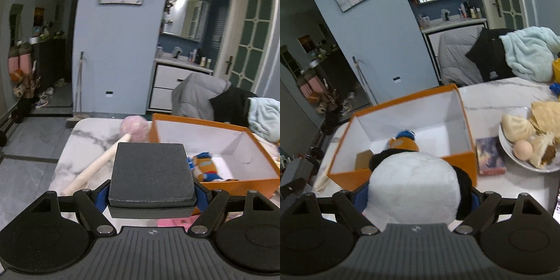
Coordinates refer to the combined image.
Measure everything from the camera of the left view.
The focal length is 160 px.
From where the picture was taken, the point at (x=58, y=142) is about 151 cm away.
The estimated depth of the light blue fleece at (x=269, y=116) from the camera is 61 cm.
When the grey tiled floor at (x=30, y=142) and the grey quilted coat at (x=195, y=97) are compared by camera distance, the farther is the grey tiled floor.
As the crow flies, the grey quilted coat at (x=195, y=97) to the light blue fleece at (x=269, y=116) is 46 cm.
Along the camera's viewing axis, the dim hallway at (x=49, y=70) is 238 cm out.
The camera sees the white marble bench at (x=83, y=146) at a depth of 43 cm.
